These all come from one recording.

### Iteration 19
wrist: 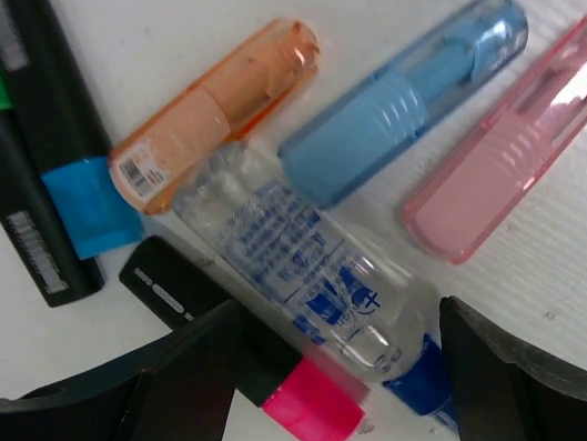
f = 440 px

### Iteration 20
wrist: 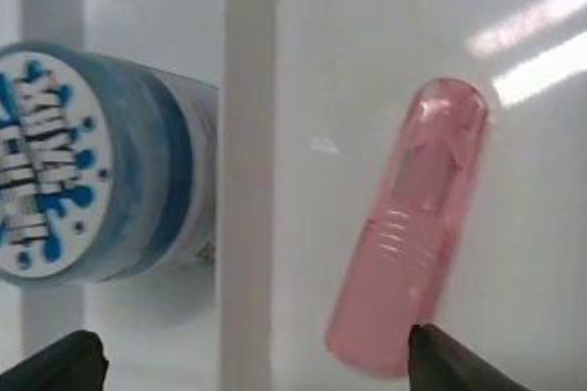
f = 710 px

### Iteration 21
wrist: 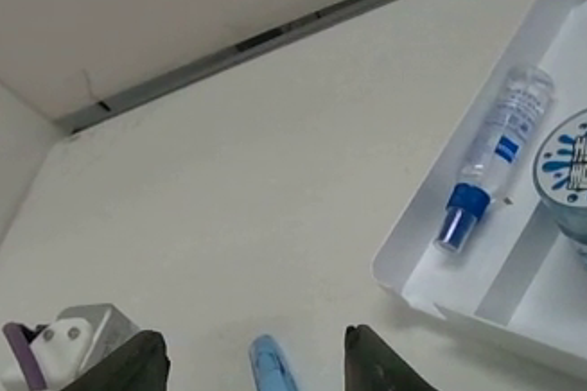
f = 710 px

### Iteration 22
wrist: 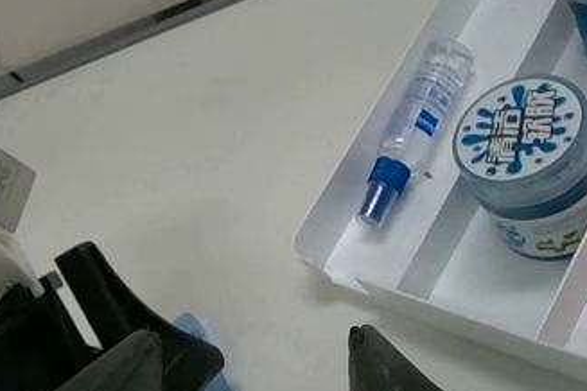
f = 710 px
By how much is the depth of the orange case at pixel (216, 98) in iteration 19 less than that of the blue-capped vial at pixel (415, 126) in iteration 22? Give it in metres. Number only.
0.288
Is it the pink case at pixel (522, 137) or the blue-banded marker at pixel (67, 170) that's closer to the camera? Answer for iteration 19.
pink case
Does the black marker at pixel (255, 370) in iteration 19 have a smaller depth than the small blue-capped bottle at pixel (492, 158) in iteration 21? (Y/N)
Y.
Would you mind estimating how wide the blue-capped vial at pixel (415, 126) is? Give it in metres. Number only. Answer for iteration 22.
0.031
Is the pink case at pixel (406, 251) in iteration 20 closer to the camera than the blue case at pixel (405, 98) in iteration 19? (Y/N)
N.
